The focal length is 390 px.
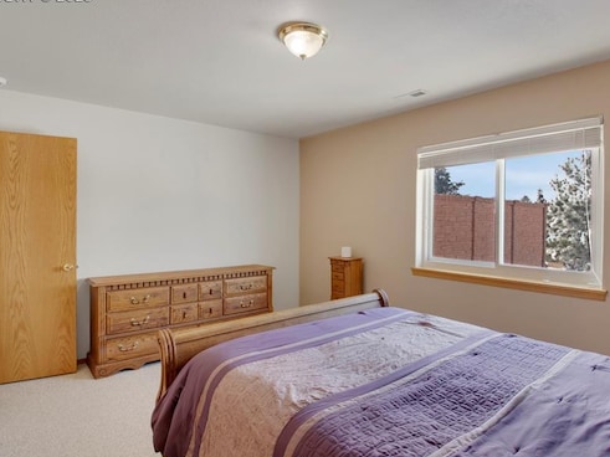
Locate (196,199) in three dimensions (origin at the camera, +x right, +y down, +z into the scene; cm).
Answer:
(-118, -32, 440)

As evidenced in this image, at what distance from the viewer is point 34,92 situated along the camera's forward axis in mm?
3480

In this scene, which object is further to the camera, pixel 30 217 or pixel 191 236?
pixel 191 236

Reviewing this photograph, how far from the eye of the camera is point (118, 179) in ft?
12.9

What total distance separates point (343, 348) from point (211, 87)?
2.35 m

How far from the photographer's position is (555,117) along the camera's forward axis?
2.64 m

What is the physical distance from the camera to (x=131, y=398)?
3.03 meters

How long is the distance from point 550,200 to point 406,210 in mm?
1289

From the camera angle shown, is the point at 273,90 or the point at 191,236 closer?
the point at 273,90

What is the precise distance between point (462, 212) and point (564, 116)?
114 cm

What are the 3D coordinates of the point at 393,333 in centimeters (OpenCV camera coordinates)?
(50, 59, 214)

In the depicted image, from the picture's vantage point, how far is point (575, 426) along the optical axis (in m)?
1.17

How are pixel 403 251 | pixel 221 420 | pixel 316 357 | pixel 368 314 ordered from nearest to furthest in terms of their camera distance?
pixel 221 420 → pixel 316 357 → pixel 368 314 → pixel 403 251

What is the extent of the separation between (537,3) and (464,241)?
80.6 inches

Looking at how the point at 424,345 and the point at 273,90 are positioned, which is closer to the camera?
the point at 424,345

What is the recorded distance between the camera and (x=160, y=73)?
2.92 meters

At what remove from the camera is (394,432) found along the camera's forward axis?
116 centimetres

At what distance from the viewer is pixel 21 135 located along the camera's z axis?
3.33 m

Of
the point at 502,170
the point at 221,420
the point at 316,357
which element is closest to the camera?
the point at 221,420

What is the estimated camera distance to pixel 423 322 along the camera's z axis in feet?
7.64

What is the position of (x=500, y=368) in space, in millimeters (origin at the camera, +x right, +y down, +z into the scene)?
(858, 613, 1636)

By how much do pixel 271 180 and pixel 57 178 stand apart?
2.24 meters

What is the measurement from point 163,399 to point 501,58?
2781 mm
